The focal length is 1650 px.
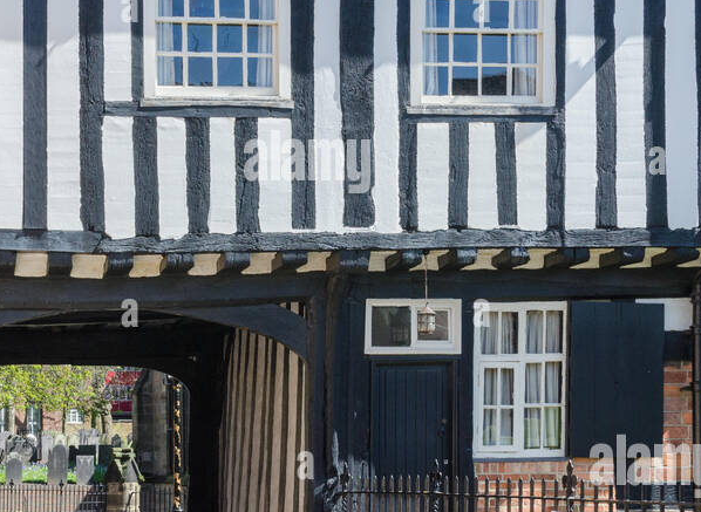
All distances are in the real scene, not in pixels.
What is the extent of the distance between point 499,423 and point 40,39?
5048 millimetres

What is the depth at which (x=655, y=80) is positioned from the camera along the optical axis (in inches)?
538

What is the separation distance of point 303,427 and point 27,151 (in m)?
3.61

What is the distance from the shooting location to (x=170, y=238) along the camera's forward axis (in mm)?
12749

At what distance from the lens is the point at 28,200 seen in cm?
1260

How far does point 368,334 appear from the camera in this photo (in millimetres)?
13708

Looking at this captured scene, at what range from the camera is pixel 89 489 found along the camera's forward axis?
33.6 metres

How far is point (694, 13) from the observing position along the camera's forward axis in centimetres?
1376

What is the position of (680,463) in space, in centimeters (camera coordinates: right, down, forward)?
(281, 176, 1413)

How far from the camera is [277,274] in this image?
13512 millimetres

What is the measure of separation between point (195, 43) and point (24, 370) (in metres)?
31.9

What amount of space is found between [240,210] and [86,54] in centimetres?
172

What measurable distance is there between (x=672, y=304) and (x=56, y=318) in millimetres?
6931

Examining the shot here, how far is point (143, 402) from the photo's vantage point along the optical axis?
34.3 meters

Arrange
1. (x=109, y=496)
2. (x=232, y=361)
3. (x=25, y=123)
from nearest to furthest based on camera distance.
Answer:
(x=25, y=123), (x=232, y=361), (x=109, y=496)

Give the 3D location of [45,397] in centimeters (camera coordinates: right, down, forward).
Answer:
(-816, 379, 4384)

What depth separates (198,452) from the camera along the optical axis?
2010 centimetres

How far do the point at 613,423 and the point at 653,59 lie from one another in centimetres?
309

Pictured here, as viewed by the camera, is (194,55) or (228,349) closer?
(194,55)

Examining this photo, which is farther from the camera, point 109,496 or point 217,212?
point 109,496

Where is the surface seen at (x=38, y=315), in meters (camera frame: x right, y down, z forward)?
(-2.56, 0.49, 13.46)

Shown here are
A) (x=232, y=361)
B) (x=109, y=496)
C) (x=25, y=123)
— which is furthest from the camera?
(x=109, y=496)

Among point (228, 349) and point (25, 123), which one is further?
point (228, 349)
